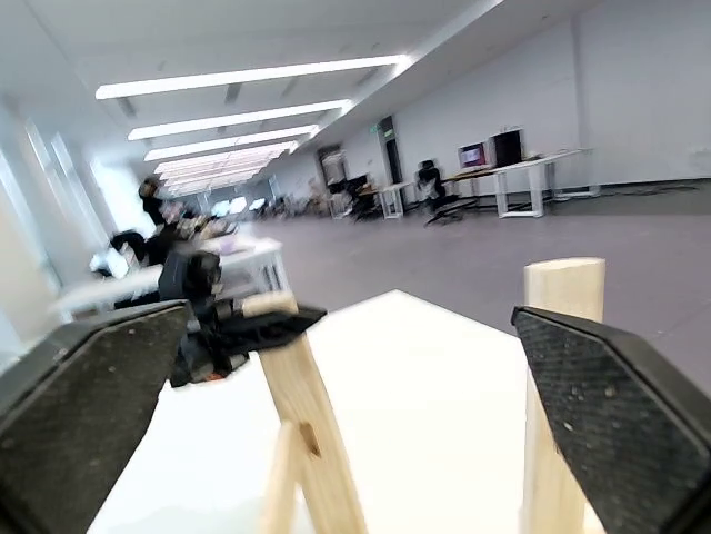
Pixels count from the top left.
Pick the farther one: the surface at (224, 329) or the surface at (572, 354).
Options: the surface at (572, 354) | the surface at (224, 329)
Answer: the surface at (224, 329)
From the camera's point of view, how much farther is the surface at (442, 447) than the surface at (221, 355)?
Options: 98 millimeters | 43 millimeters | 147 millimeters | 65 millimeters
Answer: 147 millimeters
Say the depth of the surface at (212, 329).
Options: 135 millimeters | 387 millimeters | 229 millimeters | 654 millimeters
Answer: 229 millimeters
The surface at (132, 376) is less than 100 millimeters from camera, true?
Options: Yes | No
Answer: Yes
Quick one: depth of the surface at (126, 337)?
Options: 8 millimeters | 70 millimeters | 16 millimeters | 34 millimeters
Answer: 70 millimeters
How far do you reckon the surface at (442, 447) is from the surface at (126, 337)?
Options: 139 millimeters | 380 millimeters | 230 millimeters | 628 millimeters
Answer: 380 millimeters
